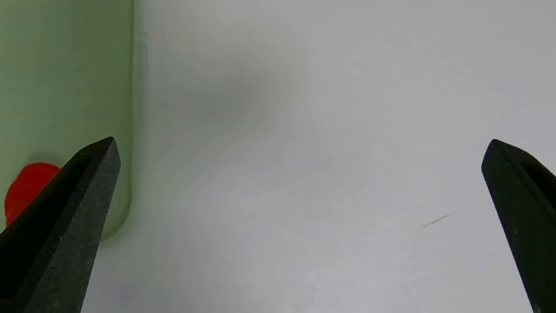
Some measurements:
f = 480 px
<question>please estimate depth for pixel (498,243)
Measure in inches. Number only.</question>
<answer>12.7</answer>
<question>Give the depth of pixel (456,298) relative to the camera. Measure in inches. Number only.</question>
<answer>12.5</answer>
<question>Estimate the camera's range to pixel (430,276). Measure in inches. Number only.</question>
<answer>12.5</answer>
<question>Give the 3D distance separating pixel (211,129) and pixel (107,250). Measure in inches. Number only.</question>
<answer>4.1</answer>
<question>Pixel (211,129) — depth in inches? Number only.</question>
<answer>12.3</answer>
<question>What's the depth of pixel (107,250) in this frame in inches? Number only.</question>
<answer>12.0</answer>
